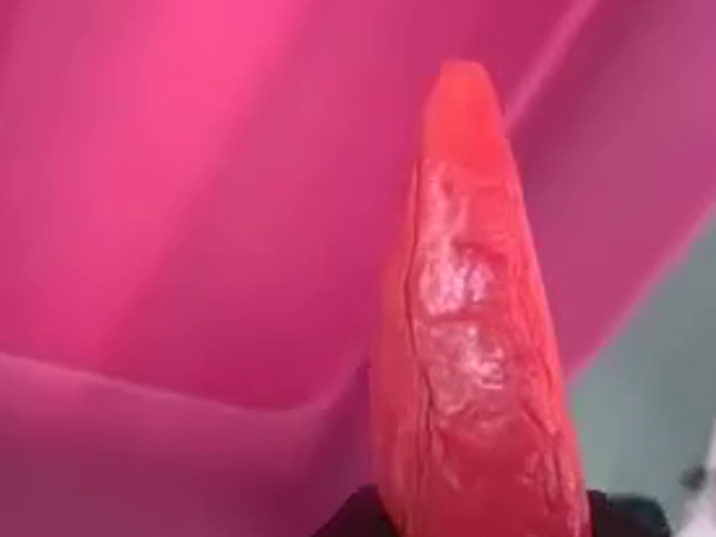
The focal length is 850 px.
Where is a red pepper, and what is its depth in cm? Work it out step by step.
Pixel: (477, 444)
Opposite edges: (378, 463), (576, 451)
Span in the image = sqrt((576 - 378)**2 + (463 - 451)**2) = 198 px
Physical span ~ 2.2 cm
Depth = focal length * physical span / span in the image = 850 * 2.2 / 198 = 9.4 cm
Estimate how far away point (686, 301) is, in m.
1.55
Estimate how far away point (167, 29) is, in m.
0.18
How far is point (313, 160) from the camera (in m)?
0.21
